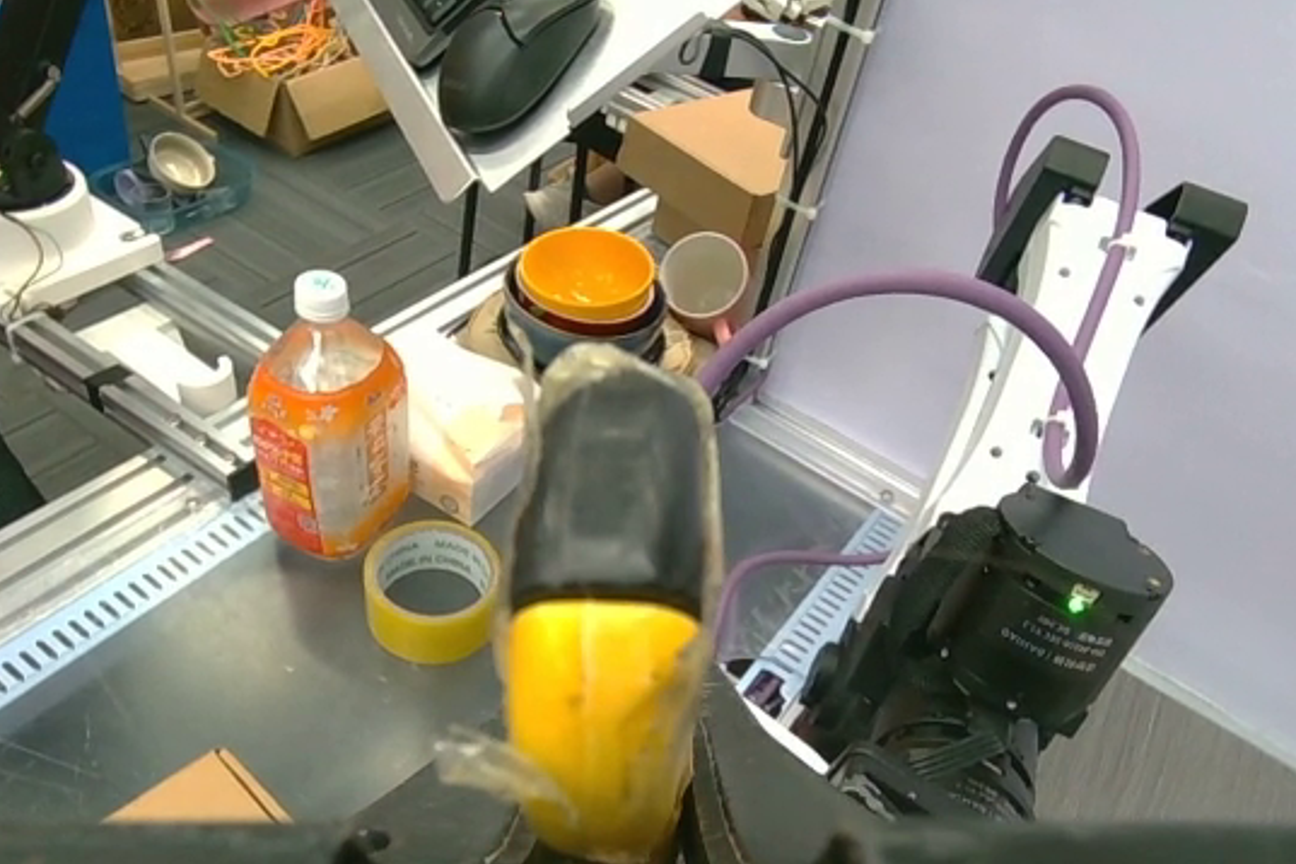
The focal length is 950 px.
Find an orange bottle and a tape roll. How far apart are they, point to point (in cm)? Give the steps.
Orange bottle: at (331, 389), depth ~ 57.1 cm
Tape roll: at (428, 638), depth ~ 61.7 cm
Gap across the image ~ 16.2 cm
Depth gap = 61.7 - 57.1 = 4.6 cm
Total distance = sqrt(gap across the image**2 + depth gap**2) = sqrt(16.2**2 + 4.6**2) = 16.8 cm
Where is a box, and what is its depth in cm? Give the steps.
Location: (319, 107)
Edges: (292, 155), (293, 78)
Apparent size = sqrt((293 - 292)**2 + (155 - 78)**2) = 77 px
True size ~ 20.0 cm
Distance from the camera = focal length * true size / apparent size = 950 * 20.0 / 77 = 246.8 cm
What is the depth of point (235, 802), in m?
0.496
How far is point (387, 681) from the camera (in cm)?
62.3
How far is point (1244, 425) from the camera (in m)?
0.661
